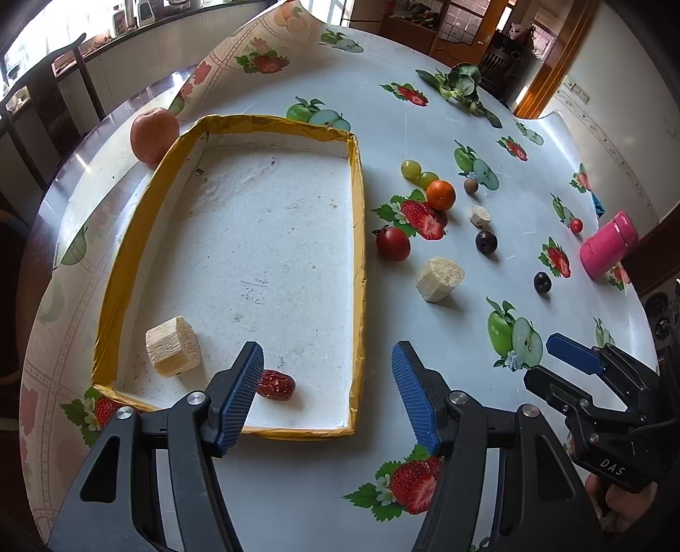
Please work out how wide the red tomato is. 31 millimeters.
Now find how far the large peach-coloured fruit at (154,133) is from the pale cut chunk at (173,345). 253 millimeters.
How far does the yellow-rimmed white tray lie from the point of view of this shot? 202 millimeters.
